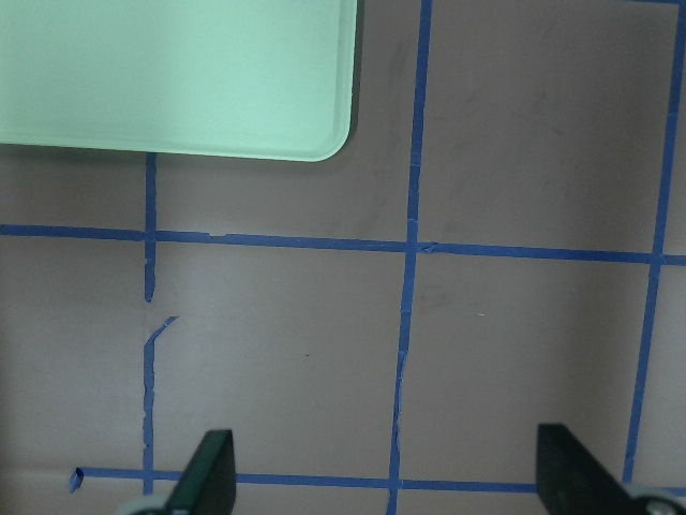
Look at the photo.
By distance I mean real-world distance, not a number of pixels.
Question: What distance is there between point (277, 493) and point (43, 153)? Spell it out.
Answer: Three hundred eighty-nine millimetres

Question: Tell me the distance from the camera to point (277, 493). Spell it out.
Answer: Four hundred ninety millimetres

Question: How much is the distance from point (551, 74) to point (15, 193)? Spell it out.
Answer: Five hundred three millimetres

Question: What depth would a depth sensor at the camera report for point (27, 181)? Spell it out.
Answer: Four hundred fifty-four millimetres

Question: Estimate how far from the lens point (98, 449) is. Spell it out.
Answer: Four hundred eighty millimetres

